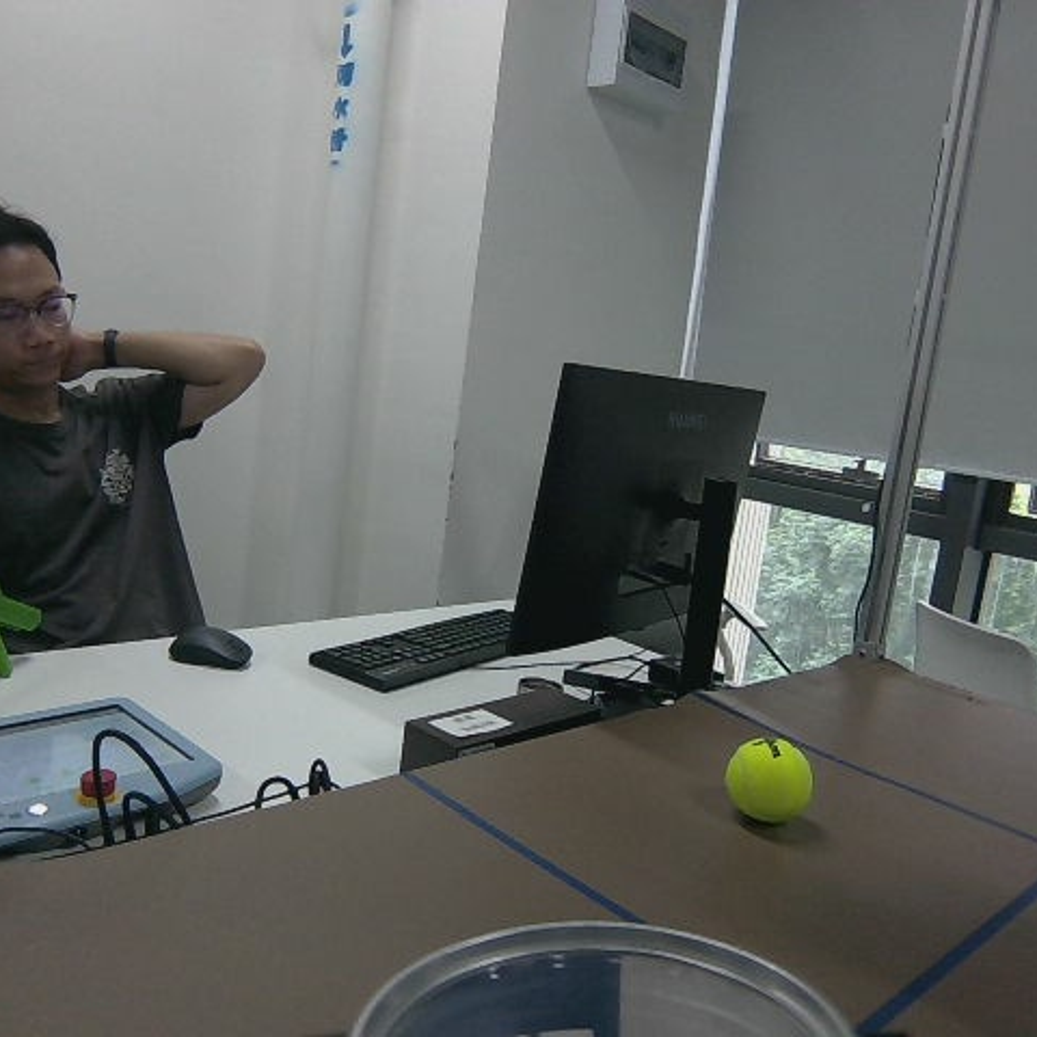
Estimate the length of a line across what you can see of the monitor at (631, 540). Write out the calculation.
Actual size ≈ 31.6 cm
Edges: (614, 635), (662, 378)
Apparent size = √((662 - 614)² + (635 - 378)²) = 261 px
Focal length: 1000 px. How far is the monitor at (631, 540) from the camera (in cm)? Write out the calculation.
Distance from the camera = focal length × actual size / apparent size = 1000 × 31.6 / 261 = 121.1 cm
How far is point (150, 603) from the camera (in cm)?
157.2
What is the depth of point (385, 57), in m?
2.467
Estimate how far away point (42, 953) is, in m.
0.538
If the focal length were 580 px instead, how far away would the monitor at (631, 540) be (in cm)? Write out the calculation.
Distance from the camera = focal length × actual size / apparent size = 580 × 31.6 / 261 = 70.2 cm
